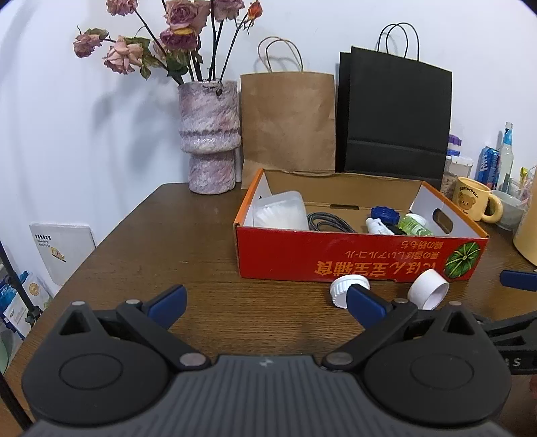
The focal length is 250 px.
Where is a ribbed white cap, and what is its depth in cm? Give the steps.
Location: (338, 290)
Edges: (332, 301), (362, 275)
Size in the image = sqrt((362 - 332)^2 + (301 - 275)^2) = 40 px
Physical size ≈ 3.9 cm
Distance from the camera = focal length * physical size / size in the image = 250 * 3.9 / 40 = 24.4 cm
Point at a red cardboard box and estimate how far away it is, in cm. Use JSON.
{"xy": [352, 258], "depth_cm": 25.9}
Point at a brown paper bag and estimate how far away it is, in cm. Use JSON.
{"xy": [288, 124], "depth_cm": 49.6}
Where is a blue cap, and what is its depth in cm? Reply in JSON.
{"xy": [385, 213], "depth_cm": 40.3}
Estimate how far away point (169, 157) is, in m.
0.603
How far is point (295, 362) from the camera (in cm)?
5.8
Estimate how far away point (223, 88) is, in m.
0.416
